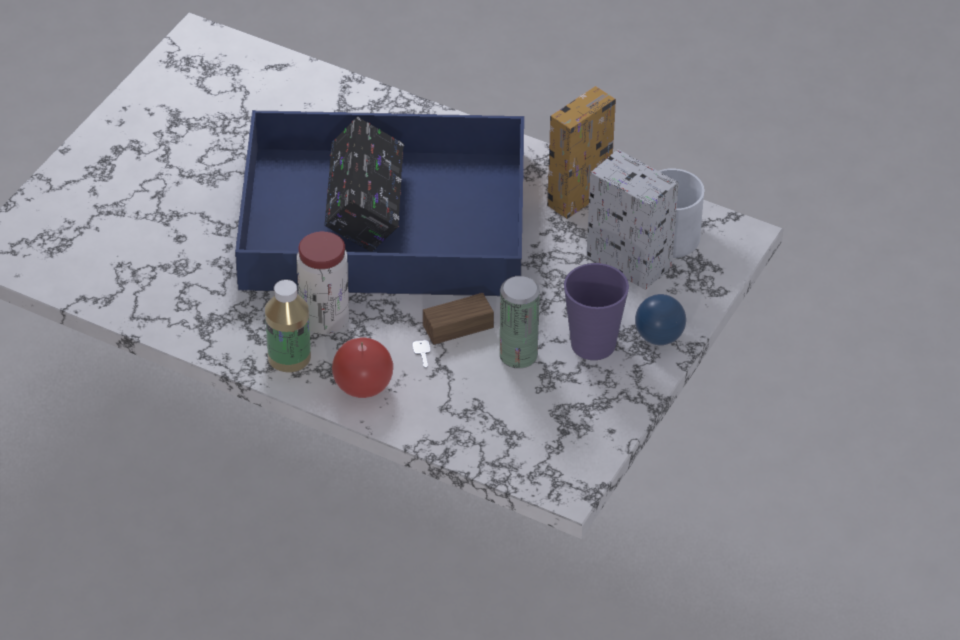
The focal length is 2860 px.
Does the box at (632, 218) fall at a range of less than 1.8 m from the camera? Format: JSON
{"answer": false}

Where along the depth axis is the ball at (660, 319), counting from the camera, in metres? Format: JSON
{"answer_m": 3.92}

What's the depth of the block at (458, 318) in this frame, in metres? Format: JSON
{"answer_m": 3.96}

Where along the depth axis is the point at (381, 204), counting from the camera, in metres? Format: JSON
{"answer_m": 4.07}

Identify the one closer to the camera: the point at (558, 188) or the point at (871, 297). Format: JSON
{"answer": "point at (558, 188)"}

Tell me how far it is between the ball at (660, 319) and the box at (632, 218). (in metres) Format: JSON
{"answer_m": 0.15}

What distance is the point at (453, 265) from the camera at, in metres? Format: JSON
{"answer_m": 4.00}

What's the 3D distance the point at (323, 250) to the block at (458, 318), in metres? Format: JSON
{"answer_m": 0.22}

